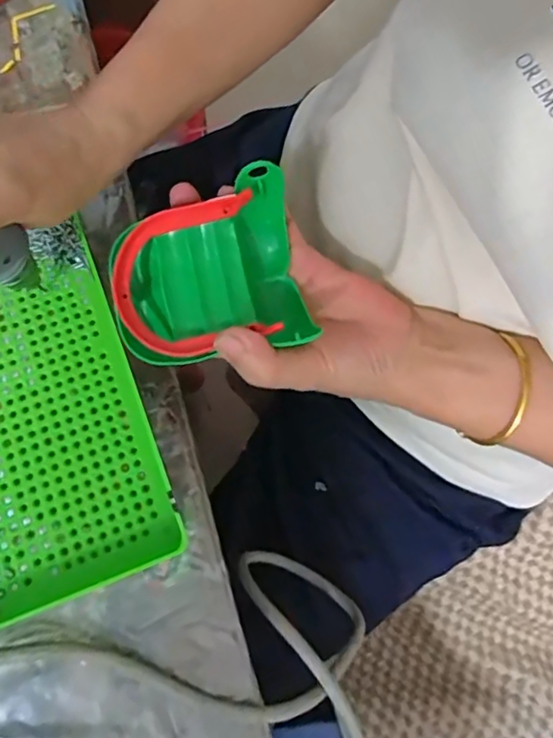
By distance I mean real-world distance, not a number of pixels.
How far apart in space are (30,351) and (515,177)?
26.3cm

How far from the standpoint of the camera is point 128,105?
24.9cm

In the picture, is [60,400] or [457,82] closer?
[457,82]

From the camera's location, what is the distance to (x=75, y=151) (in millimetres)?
226

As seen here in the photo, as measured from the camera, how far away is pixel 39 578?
11.80 inches

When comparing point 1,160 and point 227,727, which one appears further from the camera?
point 227,727

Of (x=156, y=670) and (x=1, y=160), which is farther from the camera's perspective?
(x=156, y=670)

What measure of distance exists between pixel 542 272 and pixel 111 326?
0.224 metres

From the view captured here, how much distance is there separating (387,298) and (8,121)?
0.702 feet

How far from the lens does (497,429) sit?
1.047 ft

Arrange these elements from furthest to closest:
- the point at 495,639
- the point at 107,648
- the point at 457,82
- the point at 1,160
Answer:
the point at 495,639 → the point at 107,648 → the point at 457,82 → the point at 1,160

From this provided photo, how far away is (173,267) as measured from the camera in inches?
11.65

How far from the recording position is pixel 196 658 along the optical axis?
0.316 m

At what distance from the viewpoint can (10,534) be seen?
30.1 centimetres

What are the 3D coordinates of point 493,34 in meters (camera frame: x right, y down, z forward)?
(0.080, -0.125, 0.199)

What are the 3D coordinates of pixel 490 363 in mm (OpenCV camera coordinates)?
(112, -7, 318)

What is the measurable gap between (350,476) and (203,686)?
0.667 feet

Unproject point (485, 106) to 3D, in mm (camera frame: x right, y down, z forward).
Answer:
(82, -105, 217)

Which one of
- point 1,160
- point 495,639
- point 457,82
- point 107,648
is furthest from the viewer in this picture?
point 495,639

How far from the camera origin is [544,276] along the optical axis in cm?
23.3

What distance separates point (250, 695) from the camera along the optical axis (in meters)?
0.320

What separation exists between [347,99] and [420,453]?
0.263 m

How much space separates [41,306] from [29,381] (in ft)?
0.146
